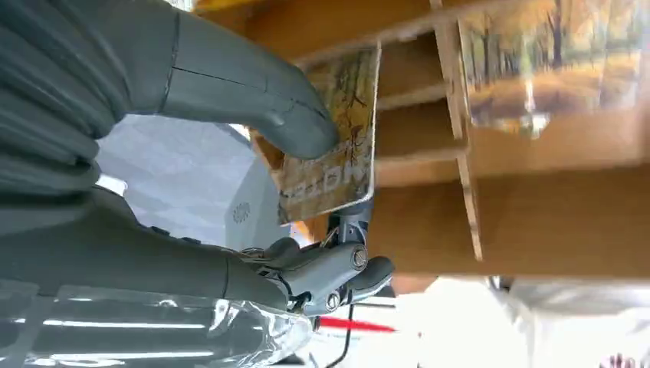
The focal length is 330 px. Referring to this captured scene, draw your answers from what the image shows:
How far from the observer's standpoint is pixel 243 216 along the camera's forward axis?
4.340 ft
